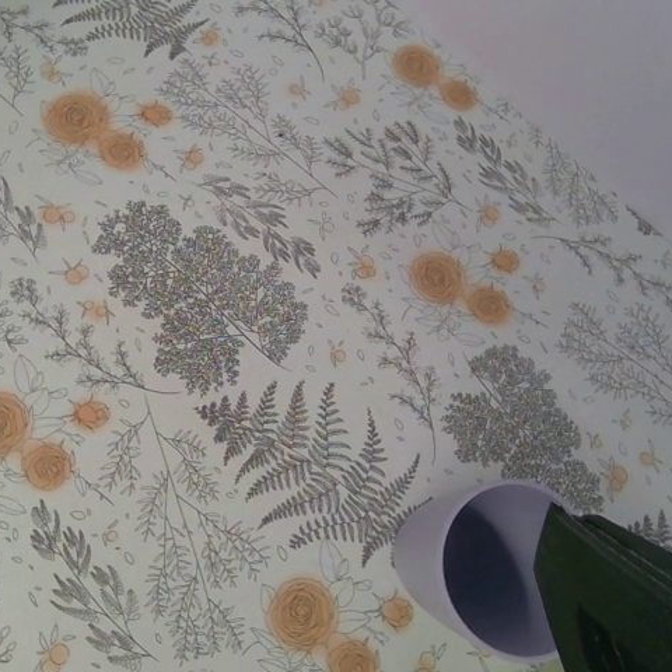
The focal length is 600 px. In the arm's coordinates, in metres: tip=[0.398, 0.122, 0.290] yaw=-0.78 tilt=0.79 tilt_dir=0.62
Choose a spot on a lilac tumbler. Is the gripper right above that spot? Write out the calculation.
Lilac tumbler: at (465, 542)
Where the gripper would land: (204, 548)
Gap right in the image ~ 0.149 m
Gap up in the image ~ 0.004 m
Image right, in the arm's axes = (cos(yaw), sin(yaw)) = (cos(-0.78), sin(-0.78)) = (0.711, -0.703)
Image up, in the arm's axes = (-sin(yaw), cos(yaw)) = (0.703, 0.711)
Move = gap right * image right + gap up * image up = 0.149 * (0.711, -0.703) + 0.004 * (0.703, 0.711) = (0.109, -0.102) m
Target = tip + move = (0.398, 0.122) + (0.109, -0.102) = (0.507, 0.020) m
Distance to move = sqrt(0.109**2 + (-0.102)**2) = 0.149 m
Lined up (within 0.02 m)? 0.149 >= 0.02, so no
